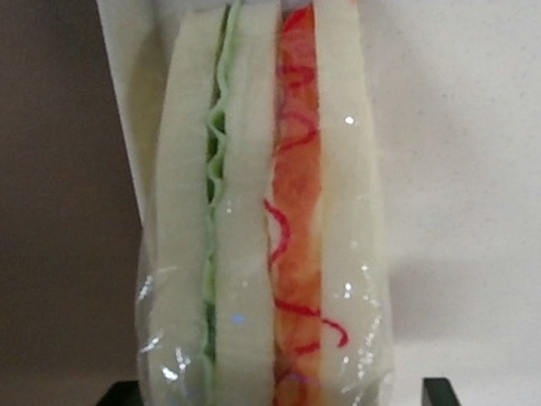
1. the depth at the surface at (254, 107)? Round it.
The camera is 14 centimetres from the surface at (254, 107).
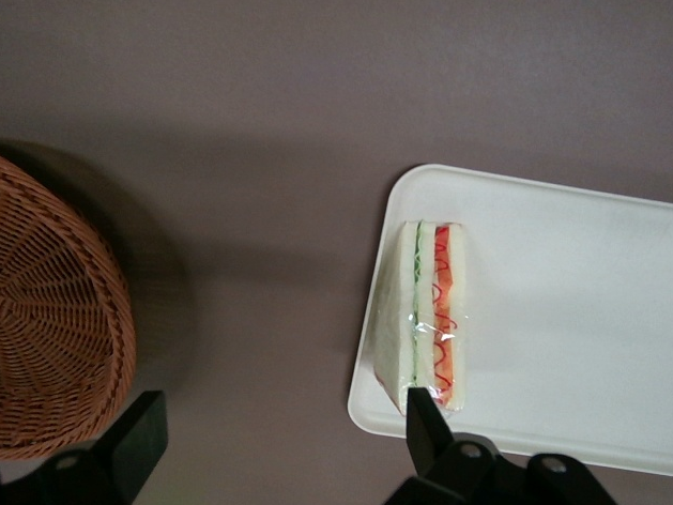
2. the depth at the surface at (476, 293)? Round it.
The camera is 36 centimetres from the surface at (476, 293).
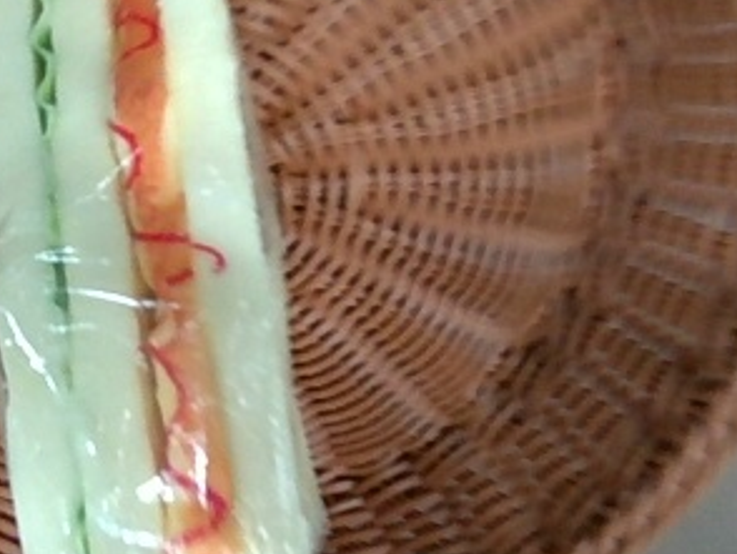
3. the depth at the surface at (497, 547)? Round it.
The camera is 27 centimetres from the surface at (497, 547).
